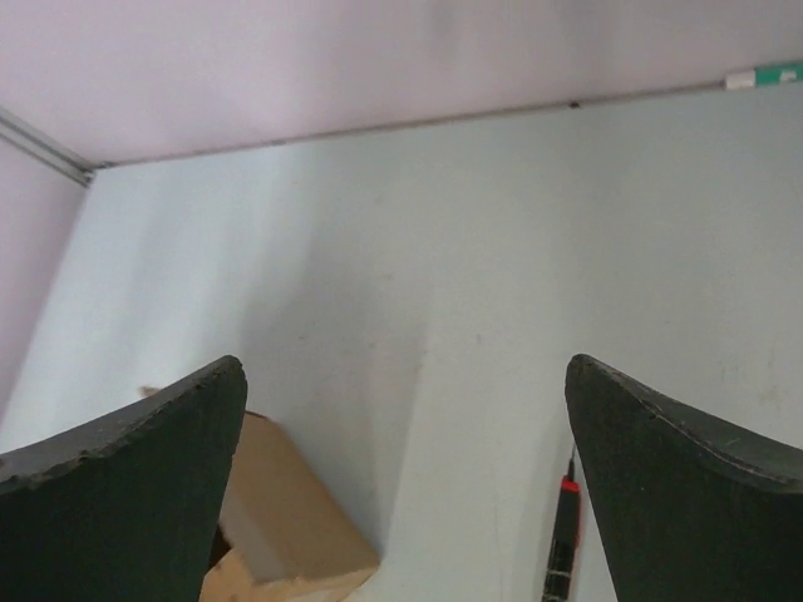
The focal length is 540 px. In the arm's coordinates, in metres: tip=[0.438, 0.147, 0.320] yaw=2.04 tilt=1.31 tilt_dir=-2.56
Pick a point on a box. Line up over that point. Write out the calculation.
Box: pixel (300, 557)
Where the gripper would land: (570, 470)
Error right in the picture ~ -0.172 m
Error up in the picture ~ -0.059 m
Picture right, in the arm's axes = (cos(yaw), sin(yaw)) = (cos(2.04), sin(2.04)) = (-0.452, 0.892)
Picture up, in the arm's axes = (-sin(yaw), cos(yaw)) = (-0.892, -0.452)
Move = error right * picture right + error up * picture up = -0.172 * (-0.452, 0.892) + (-0.059) * (-0.892, -0.452) = (0.130, -0.127) m
Target = tip + move = (0.438, 0.147) + (0.130, -0.127) = (0.568, 0.020) m
Distance to move = sqrt(0.130**2 + (-0.127)**2) = 0.182 m
Lined up before the move (within 0.02 m)? 0.182 >= 0.02, so no
